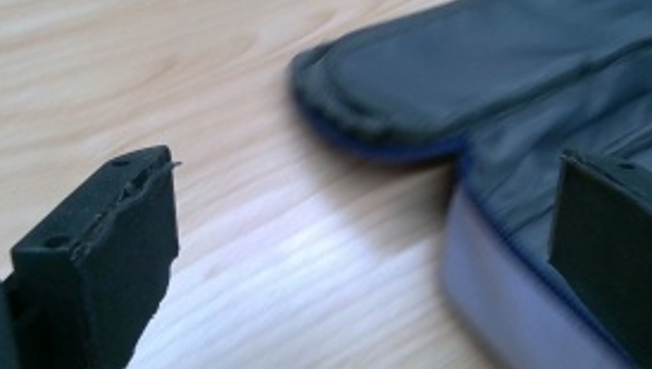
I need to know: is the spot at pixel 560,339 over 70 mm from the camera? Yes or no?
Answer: Yes
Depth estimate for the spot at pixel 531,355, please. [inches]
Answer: 6.3 in
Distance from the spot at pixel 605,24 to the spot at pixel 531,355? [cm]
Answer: 16.3 cm
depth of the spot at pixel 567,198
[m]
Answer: 0.092 m
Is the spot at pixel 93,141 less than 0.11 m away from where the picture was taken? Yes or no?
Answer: No
